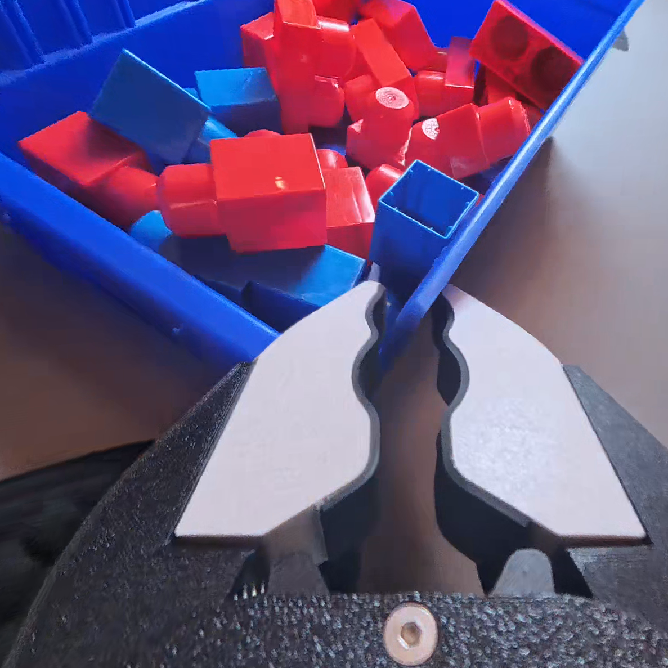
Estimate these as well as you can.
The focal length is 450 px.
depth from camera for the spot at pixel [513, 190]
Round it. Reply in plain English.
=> The z-distance from the camera to the spot at pixel [513, 190] is 27 cm.
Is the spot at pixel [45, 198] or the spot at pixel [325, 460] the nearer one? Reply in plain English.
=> The spot at pixel [45, 198] and the spot at pixel [325, 460] differ in depth, and the closer of them is the spot at pixel [325, 460].
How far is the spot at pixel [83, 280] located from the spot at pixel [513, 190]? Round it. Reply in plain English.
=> In the real scene, the spot at pixel [83, 280] and the spot at pixel [513, 190] are separated by 24 cm, point to point.
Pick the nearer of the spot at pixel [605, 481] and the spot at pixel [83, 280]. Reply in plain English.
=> The spot at pixel [605, 481] and the spot at pixel [83, 280] differ in depth, and the closer of them is the spot at pixel [605, 481].
